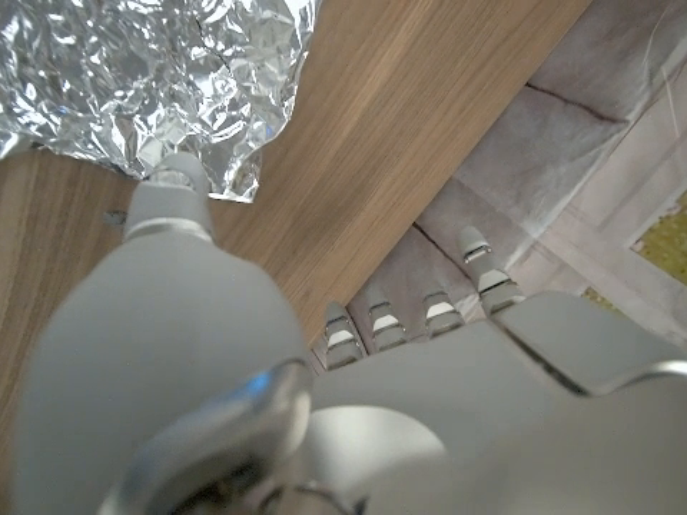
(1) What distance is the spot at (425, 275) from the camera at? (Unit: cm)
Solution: 39.4
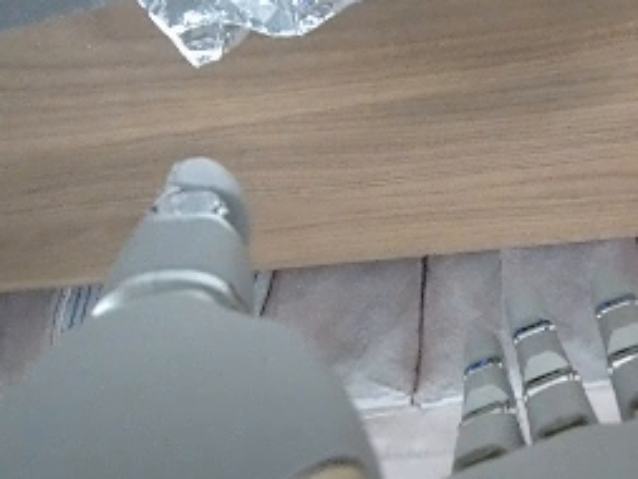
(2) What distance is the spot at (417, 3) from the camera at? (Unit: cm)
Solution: 28.3
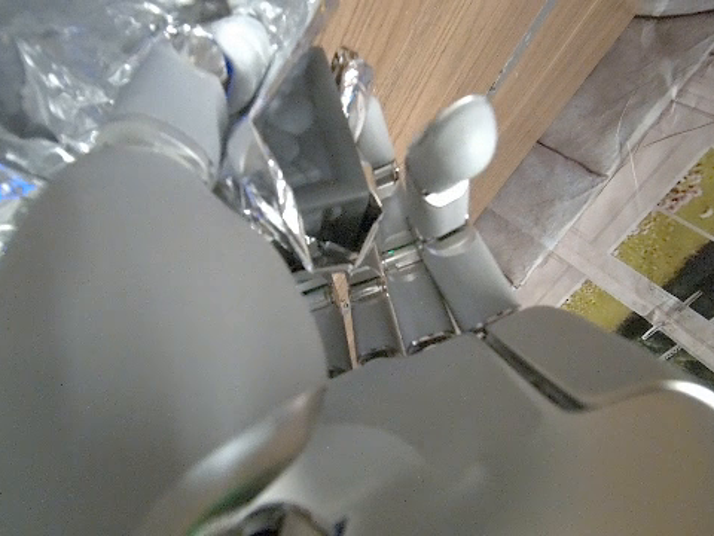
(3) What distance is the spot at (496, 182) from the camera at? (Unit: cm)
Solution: 53.5
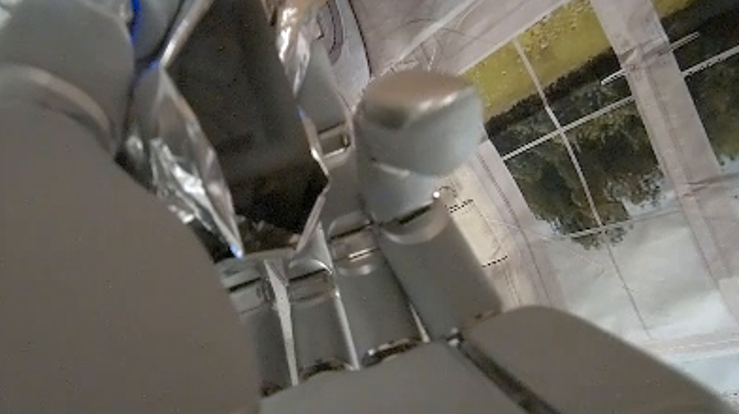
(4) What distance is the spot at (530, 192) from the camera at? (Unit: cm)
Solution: 67.8
